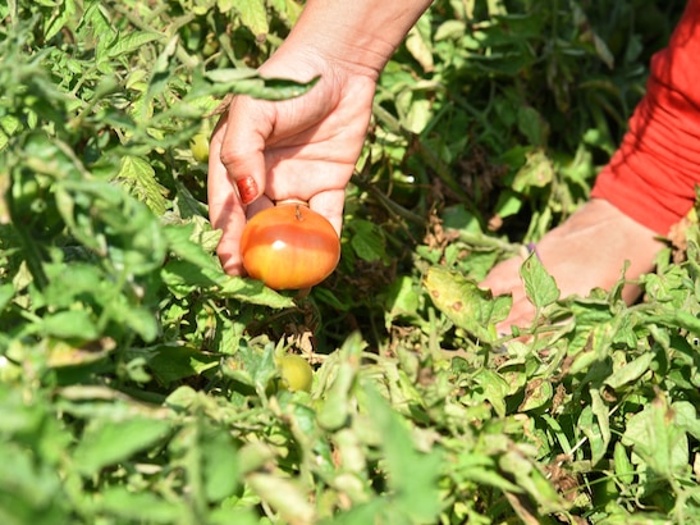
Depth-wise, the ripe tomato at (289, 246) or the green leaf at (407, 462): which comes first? The green leaf is closer to the camera.
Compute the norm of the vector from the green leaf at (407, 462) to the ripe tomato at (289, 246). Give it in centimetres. Looks like 31.4 centimetres.
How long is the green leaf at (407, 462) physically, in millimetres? 68 millimetres, roughly.
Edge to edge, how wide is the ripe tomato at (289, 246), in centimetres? About 6.6 centimetres across.
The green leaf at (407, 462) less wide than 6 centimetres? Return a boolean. True
